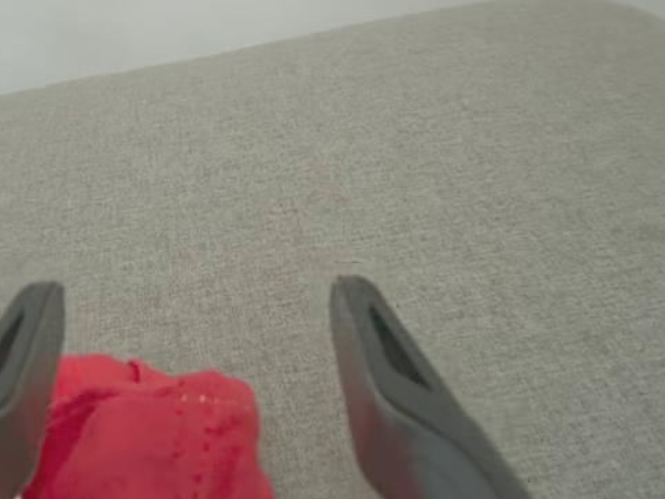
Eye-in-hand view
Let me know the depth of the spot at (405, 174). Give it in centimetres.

It's about 26.3 centimetres away.

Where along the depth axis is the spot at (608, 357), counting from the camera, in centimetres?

I'd estimate 19.9 centimetres.

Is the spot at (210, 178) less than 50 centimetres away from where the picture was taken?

Yes.

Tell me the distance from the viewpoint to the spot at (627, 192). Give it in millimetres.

Close to 255 millimetres.

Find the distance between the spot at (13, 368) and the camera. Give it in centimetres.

Looks like 8.2 centimetres.

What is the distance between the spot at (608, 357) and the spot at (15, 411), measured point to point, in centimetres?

roughly 16.5 centimetres

